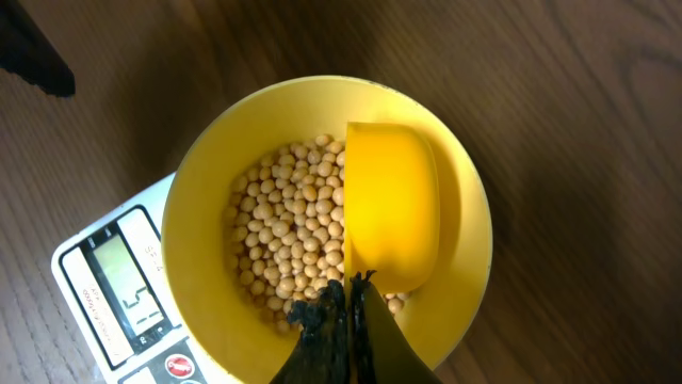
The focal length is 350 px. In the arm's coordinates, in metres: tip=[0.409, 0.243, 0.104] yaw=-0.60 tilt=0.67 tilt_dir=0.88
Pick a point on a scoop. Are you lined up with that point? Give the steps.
Scoop: pixel (391, 208)
Where the gripper would land if lowered vertically: (324, 295)
Offset right in the picture ≈ 0.018 m
Offset up in the picture ≈ 0.033 m
Picture right, in the arm's axes = (cos(yaw), sin(yaw)) = (cos(-0.60), sin(-0.60)) = (0.825, -0.565)
Picture up, in the arm's axes = (-sin(yaw), cos(yaw)) = (0.565, 0.825)
Move = offset right × picture right + offset up × picture up = 0.018 × (0.825, -0.565) + 0.033 × (0.565, 0.825) = (0.033, 0.017) m
New position = tip + move = (0.409, 0.243) + (0.033, 0.017) = (0.442, 0.260) m
Distance to move = √(0.033² + 0.017²) = 0.037 m
Lined up (within 0.02 m)? 0.037 ≥ 0.02, so no
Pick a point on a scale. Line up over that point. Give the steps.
Scale: pixel (108, 265)
Where the gripper would land if lowered vertically: (324, 295)
Offset right in the picture ≈ -0.116 m
Offset up in the picture ≈ 0.015 m
Picture right, in the arm's axes = (cos(yaw), sin(yaw)) = (cos(-0.60), sin(-0.60)) = (0.825, -0.565)
Picture up, in the arm's axes = (-sin(yaw), cos(yaw)) = (0.565, 0.825)
Move = offset right × picture right + offset up × picture up = -0.116 × (0.825, -0.565) + 0.015 × (0.565, 0.825) = (-0.087, 0.078) m
New position = tip + move = (0.409, 0.243) + (-0.087, 0.078) = (0.322, 0.321) m
Distance to move = √((-0.087)² + 0.078²) = 0.117 m
Lined up before the move (within 0.02 m)? 0.117 ≥ 0.02, so no
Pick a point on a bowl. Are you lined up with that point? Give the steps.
Bowl: pixel (304, 107)
Where the gripper would land if lowered vertically: (324, 295)
Offset right in the picture ≈ -0.012 m
Offset up in the picture ≈ 0.079 m
Picture right, in the arm's axes = (cos(yaw), sin(yaw)) = (cos(-0.60), sin(-0.60)) = (0.825, -0.565)
Picture up, in the arm's axes = (-sin(yaw), cos(yaw)) = (0.565, 0.825)
Move = offset right × picture right + offset up × picture up = -0.012 × (0.825, -0.565) + 0.079 × (0.565, 0.825) = (0.035, 0.072) m
New position = tip + move = (0.409, 0.243) + (0.035, 0.072) = (0.444, 0.315) m
Distance to move = √(0.035² + 0.072²) = 0.080 m
Lined up (within 0.02 m)? 0.080 ≥ 0.02, so no
